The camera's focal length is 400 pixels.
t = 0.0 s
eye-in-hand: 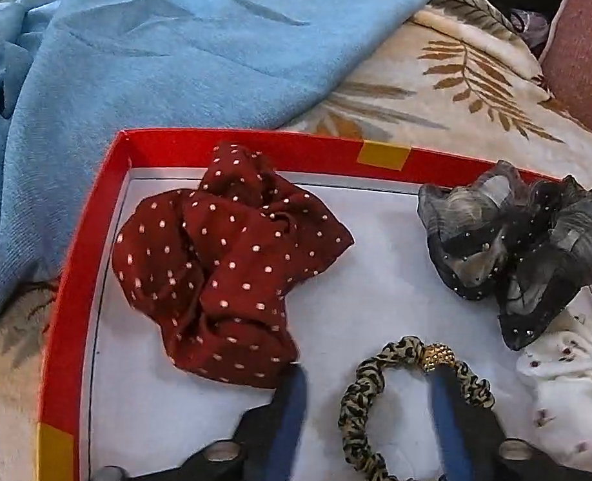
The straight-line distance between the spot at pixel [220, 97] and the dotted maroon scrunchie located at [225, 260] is 140 mm.
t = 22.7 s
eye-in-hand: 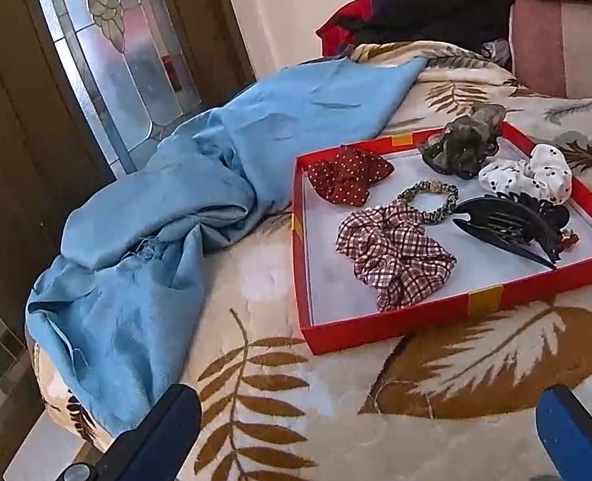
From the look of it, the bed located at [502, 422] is 184 mm from the camera.
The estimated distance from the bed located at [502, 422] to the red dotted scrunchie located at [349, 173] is 262 mm.
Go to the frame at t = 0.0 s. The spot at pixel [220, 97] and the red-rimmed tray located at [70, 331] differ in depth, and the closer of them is the red-rimmed tray located at [70, 331].
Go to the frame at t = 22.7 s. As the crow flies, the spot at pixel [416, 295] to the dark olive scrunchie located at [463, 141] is 176 mm.
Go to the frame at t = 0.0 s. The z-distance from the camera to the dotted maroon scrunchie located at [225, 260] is 117 mm.
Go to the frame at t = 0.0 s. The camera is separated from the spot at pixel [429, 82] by 302 mm.
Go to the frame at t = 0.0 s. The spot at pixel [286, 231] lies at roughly 133 mm from the camera.
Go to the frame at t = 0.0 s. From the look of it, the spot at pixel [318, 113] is 248 mm from the camera.
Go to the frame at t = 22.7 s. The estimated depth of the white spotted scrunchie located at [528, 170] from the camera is 314 mm.
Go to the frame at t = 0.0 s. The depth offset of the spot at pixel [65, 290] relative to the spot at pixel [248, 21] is -198 mm.
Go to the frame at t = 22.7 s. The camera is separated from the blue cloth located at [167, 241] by 384 mm.
